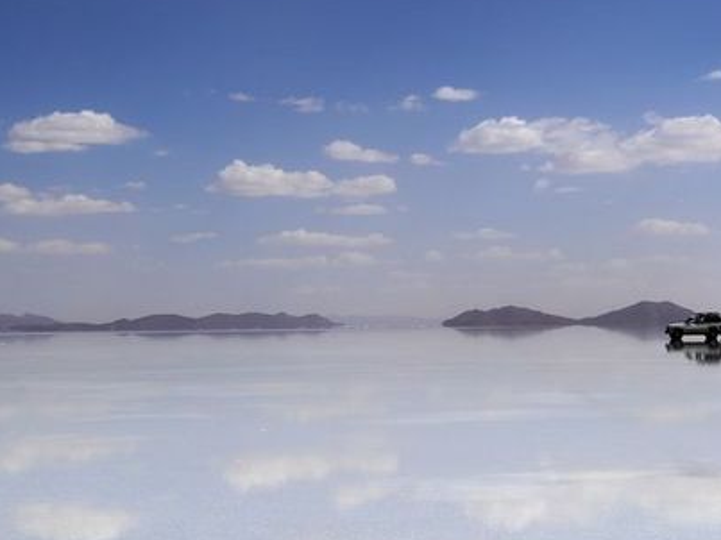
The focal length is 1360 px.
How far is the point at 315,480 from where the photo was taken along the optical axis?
1394 centimetres

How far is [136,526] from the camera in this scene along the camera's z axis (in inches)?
442

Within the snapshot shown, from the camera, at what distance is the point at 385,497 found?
12.7m

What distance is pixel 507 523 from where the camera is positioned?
36.7 feet
